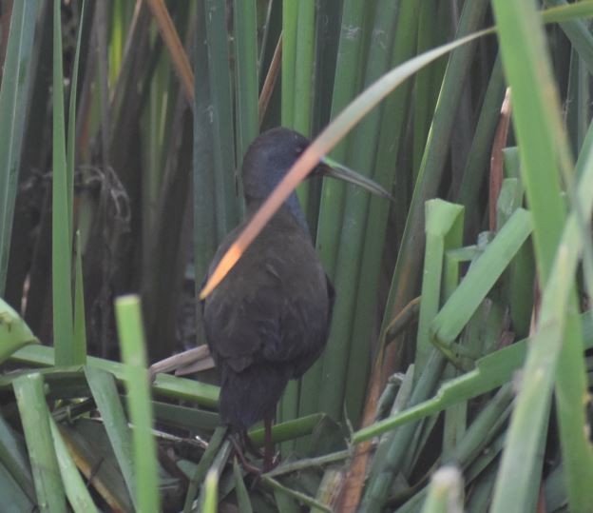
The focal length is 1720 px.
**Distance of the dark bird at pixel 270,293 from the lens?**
about 119.4 cm

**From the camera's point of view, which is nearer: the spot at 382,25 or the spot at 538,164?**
the spot at 538,164

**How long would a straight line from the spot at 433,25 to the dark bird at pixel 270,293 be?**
about 22.1 cm

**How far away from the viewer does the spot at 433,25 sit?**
about 120.8 cm

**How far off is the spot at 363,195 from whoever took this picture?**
about 121.4 cm

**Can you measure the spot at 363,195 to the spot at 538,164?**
about 43.9 cm

